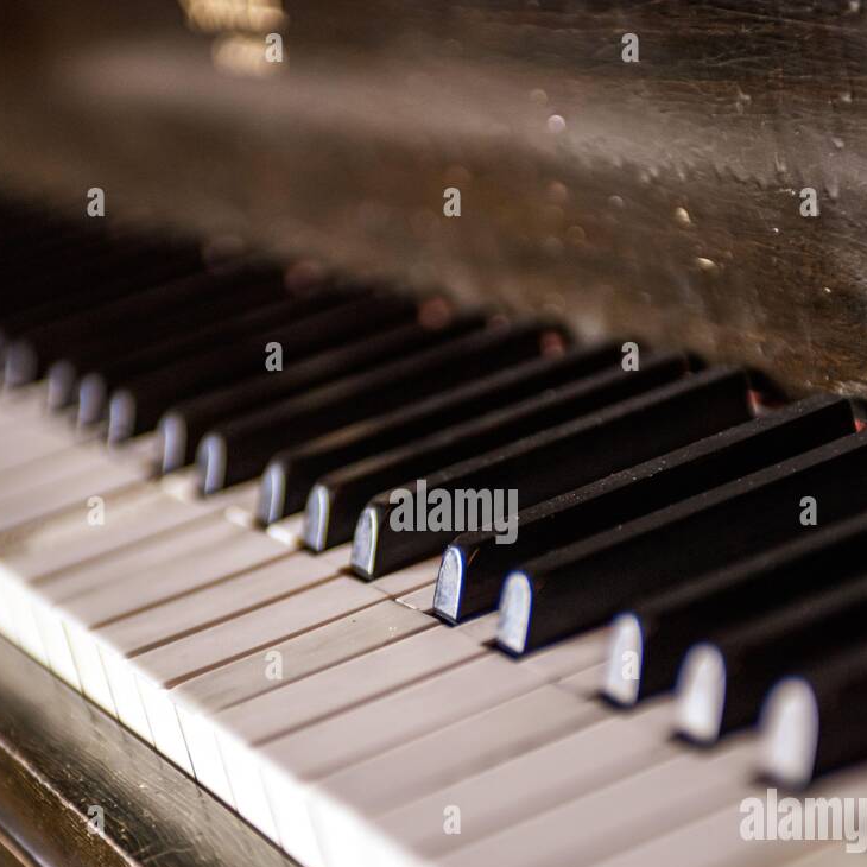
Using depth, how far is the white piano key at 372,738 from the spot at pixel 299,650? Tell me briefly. It comes to 1.4 in.
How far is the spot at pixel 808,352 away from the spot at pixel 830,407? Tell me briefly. 0.5 in
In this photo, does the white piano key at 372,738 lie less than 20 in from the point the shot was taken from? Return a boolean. True
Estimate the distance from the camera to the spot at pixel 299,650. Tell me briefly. 15.1 in from the camera.
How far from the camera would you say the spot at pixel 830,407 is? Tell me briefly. Approximately 16.0 in.
